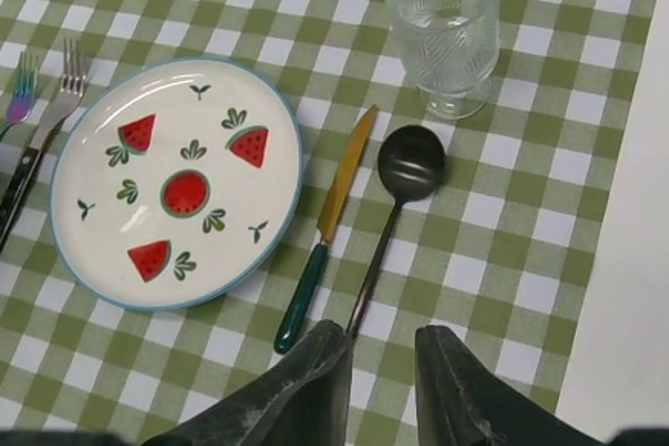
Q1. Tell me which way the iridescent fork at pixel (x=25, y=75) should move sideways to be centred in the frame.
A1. right

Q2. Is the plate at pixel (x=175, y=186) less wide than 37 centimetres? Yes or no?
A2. Yes.

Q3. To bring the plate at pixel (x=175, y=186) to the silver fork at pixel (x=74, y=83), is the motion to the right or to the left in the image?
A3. left

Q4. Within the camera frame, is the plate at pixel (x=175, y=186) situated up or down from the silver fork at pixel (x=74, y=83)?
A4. down

